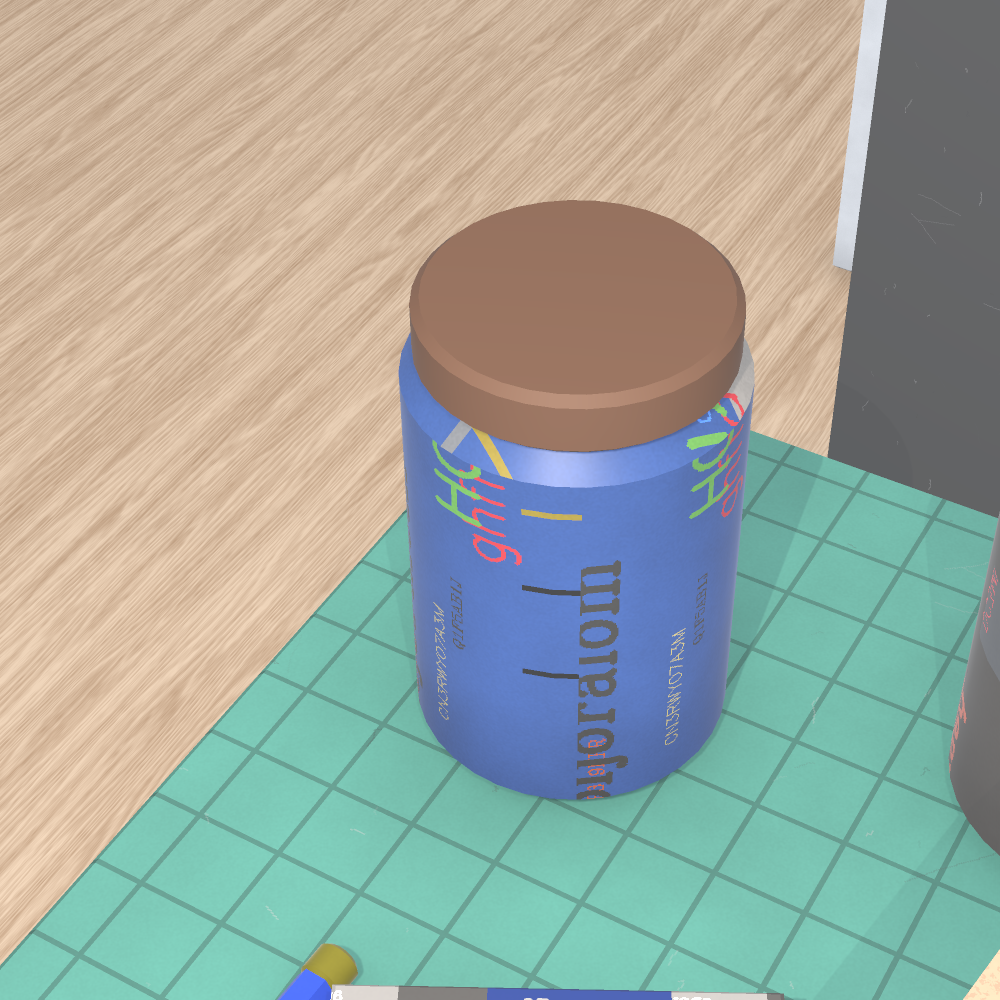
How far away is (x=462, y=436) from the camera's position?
1.365 ft

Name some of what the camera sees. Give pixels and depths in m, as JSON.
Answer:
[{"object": "jar", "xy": [574, 493], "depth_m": 0.410}]

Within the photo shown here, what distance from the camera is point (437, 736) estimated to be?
489 mm

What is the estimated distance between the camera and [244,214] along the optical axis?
2.155 metres

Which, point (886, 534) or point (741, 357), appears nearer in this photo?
point (741, 357)

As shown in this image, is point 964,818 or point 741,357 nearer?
point 741,357

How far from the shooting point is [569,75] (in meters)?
2.347

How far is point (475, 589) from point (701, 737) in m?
0.079

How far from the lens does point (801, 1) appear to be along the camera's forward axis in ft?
8.077

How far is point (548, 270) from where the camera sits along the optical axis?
1.404ft

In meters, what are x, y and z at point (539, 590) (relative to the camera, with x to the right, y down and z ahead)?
(0.008, 0.019, 0.430)

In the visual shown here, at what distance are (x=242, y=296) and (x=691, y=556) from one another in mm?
1660

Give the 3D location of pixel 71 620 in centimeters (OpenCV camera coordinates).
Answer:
(-36.1, 10.2, 172.9)

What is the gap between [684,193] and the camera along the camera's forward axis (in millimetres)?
2173

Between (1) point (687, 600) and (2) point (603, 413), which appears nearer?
(2) point (603, 413)

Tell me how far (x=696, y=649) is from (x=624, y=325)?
0.274ft

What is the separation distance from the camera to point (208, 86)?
2.339m
